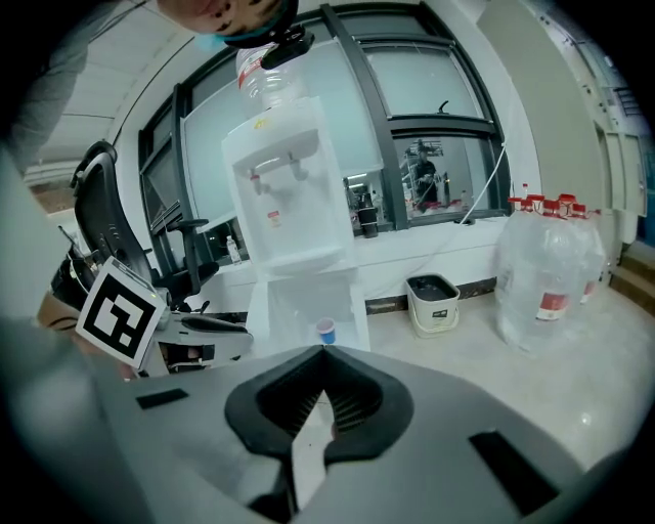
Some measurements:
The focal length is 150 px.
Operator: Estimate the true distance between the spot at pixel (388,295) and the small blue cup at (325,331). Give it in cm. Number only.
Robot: 36.8
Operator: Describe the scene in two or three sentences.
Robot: A white water dispenser with a large bottle on top stands in front of dark-framed windows, with a small cup low down at its front. A black office chair and a black-and-white marker are on the left, while a small bin and a group of large clear bottles with red caps are on the right. A gripper is in the foreground, and part of a person's head shows at the top.
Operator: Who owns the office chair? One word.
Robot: Unknown
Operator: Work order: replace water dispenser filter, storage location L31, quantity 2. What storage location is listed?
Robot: L31
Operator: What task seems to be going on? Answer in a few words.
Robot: Possibly handling a cup at a dispenser
